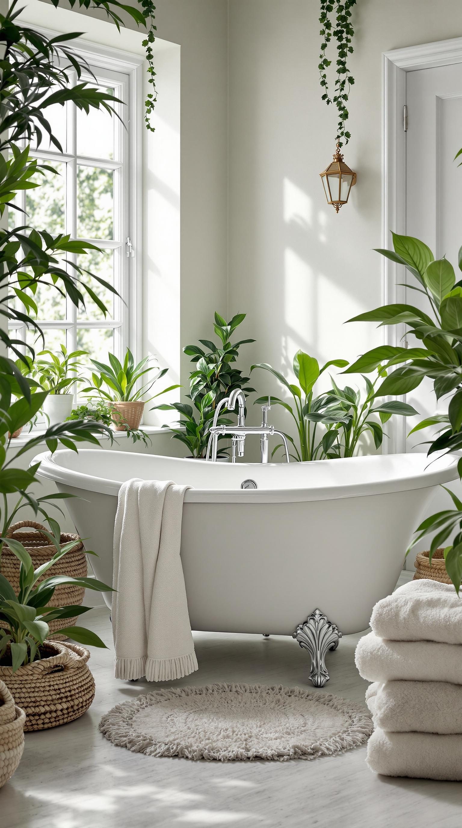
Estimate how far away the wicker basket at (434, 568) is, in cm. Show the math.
Opposite edges: (413, 577), (449, 577)
Physical span ≈ 13.5 cm
Span in the image = 449 − 413 = 36 px
Focal length ≈ 860 px
Distance = focal length × physical span / span in the image = 860 × 13.5 / 36 = 322.5 cm
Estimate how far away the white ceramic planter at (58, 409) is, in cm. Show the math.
Opposite edges: (55, 394), (55, 424)
Physical span ≈ 13.2 cm
Span in the image = 424 − 394 = 30 px
Distance = focal length × physical span / span in the image = 860 × 13.2 / 30 = 378.4 cm
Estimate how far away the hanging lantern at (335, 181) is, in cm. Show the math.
Opposite edges: (338, 141), (336, 212)
Physical span ≈ 32.1 cm
Span in the image = √((338 − 336)² + (212 − 141)²) = 71 px
Distance = focal length × physical span / span in the image = 860 × 32.1 / 71 = 388.8 cm
